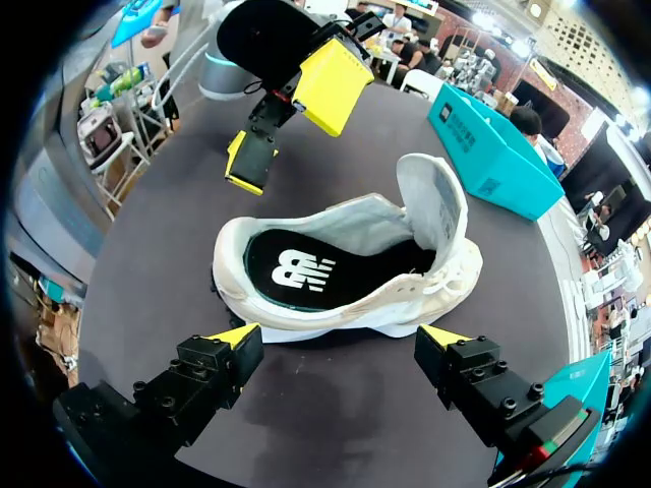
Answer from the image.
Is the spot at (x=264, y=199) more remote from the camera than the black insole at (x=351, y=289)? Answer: yep
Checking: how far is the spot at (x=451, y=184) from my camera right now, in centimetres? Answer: 9.7
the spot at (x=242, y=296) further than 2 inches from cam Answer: yep
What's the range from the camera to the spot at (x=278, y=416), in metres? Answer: 0.154
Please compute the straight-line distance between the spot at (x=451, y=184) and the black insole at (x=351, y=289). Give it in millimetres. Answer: 113
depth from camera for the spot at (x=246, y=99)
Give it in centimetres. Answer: 42.1
